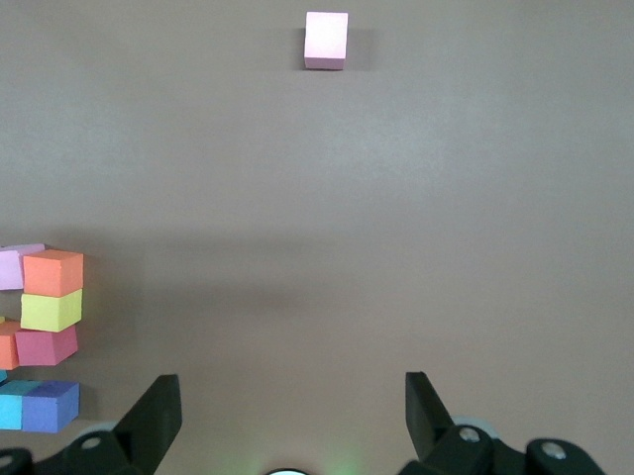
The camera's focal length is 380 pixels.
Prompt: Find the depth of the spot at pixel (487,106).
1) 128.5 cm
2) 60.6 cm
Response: 2

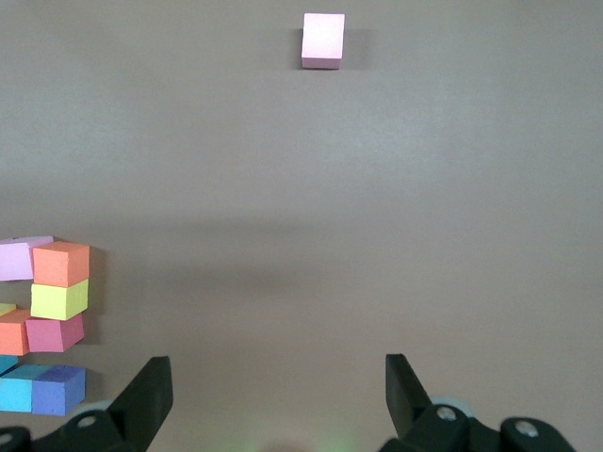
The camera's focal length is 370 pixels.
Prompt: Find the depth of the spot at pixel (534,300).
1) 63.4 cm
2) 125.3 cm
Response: 1

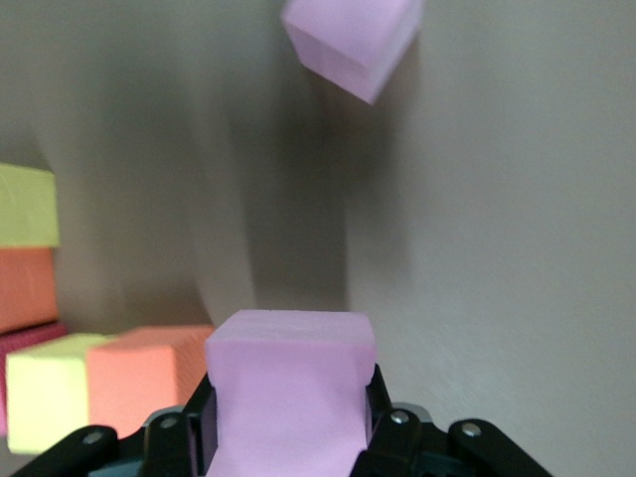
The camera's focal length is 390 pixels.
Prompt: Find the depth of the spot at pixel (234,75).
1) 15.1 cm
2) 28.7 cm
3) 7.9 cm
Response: 2

